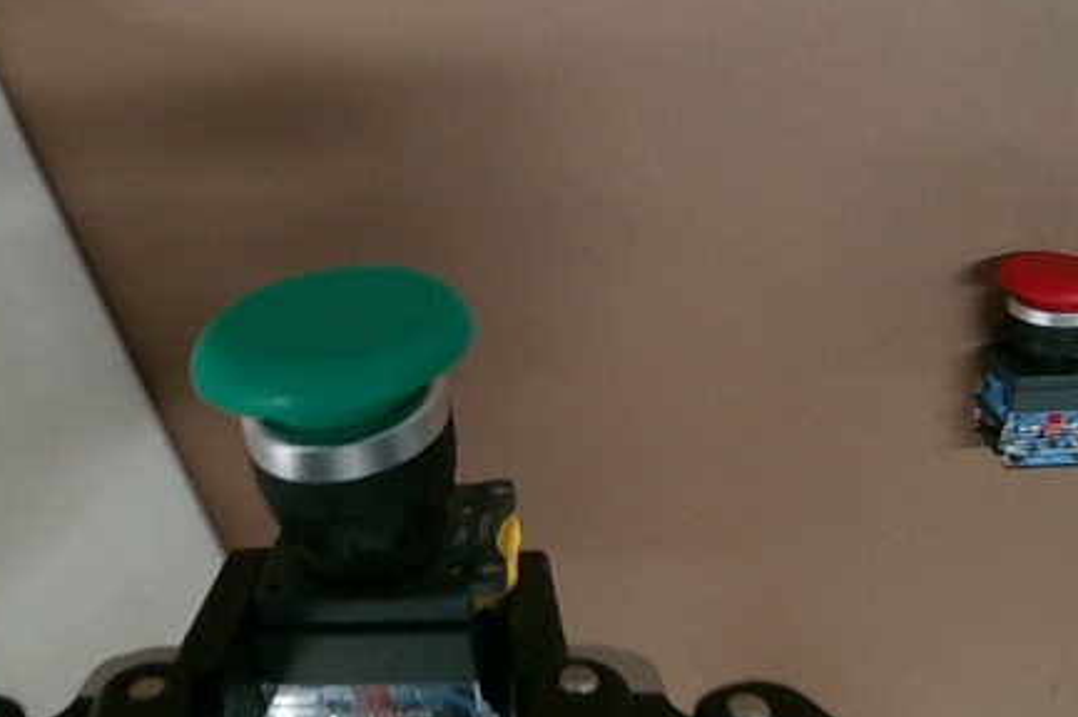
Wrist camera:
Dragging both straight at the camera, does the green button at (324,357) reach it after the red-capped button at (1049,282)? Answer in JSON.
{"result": "no"}
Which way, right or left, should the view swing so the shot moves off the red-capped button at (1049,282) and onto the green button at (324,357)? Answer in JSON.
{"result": "left"}
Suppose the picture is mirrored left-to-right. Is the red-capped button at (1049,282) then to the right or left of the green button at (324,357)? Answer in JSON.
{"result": "left"}
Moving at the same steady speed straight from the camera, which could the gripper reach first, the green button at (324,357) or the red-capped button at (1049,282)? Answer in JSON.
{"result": "the green button"}
